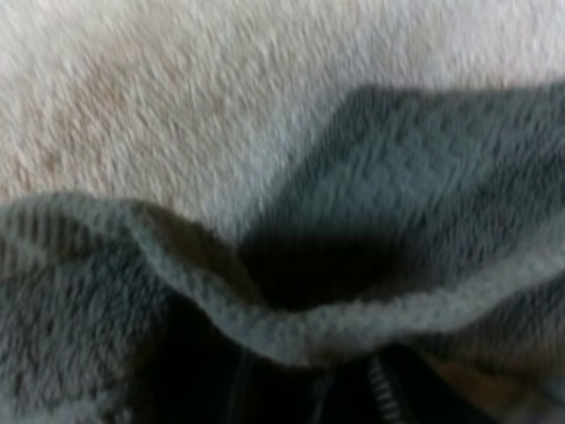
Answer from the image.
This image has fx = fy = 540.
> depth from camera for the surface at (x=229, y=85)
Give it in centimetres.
15.0
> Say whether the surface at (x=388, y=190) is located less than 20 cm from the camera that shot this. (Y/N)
Y.
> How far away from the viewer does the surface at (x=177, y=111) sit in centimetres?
15.0
